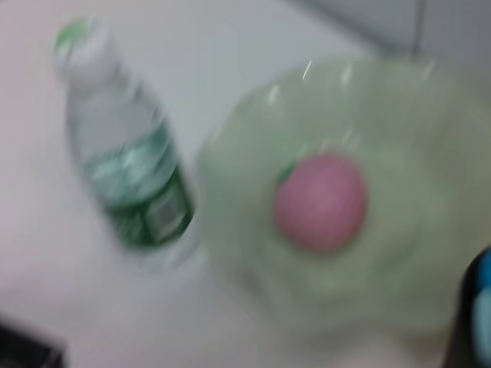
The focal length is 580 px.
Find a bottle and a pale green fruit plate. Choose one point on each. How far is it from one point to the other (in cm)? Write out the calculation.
Bottle: at (124, 153), depth ≈ 33.3 cm
Pale green fruit plate: at (441, 157), depth ≈ 42.8 cm
Gap in the image plane ≈ 20.7 cm
Depth gap = 42.8 − 33.3 = 9.5 cm
Total distance = √(gap in the image plane² + depth gap²) = √(20.7² + 9.5²) = 22.8 cm
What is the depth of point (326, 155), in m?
0.391
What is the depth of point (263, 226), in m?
0.413
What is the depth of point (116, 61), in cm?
30.8
